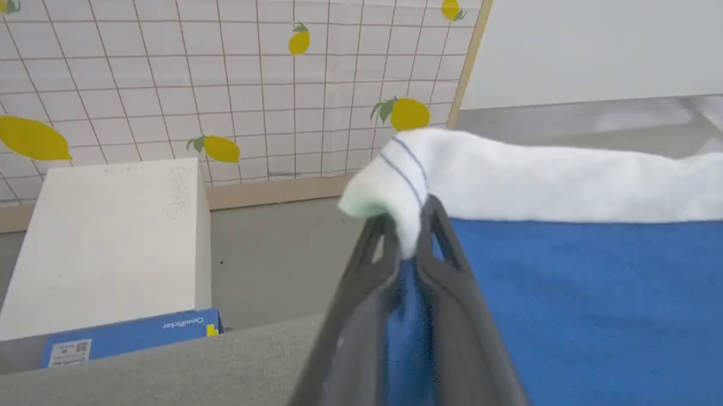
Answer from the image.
front-most of the spot at pixel (288, 65), the spot at pixel (484, 42)	The spot at pixel (288, 65)
distance to the spot at pixel (314, 247) minus distance to the spot at pixel (35, 79)	9.8 inches
the spot at pixel (110, 194) → the spot at pixel (314, 247) length	13.6 inches
nearer the camera, the spot at pixel (609, 108) or the spot at pixel (110, 194)	The spot at pixel (110, 194)
measured distance the spot at pixel (0, 174) to the spot at pixel (35, 79)	7.7 inches
